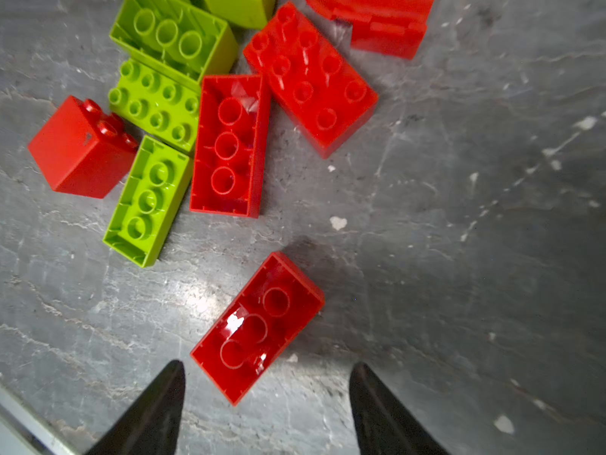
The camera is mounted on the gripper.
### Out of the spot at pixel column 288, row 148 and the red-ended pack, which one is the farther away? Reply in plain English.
I can't find the red-ended pack in this picture.

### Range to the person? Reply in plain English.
There isn't a person in this view.

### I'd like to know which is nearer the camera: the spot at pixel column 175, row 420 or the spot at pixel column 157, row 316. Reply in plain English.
Going with the spot at pixel column 175, row 420.

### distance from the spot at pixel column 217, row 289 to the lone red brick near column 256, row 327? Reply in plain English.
Best guess: 3.7 centimetres.

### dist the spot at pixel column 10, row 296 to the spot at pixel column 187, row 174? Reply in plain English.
Just about 16.2 centimetres.

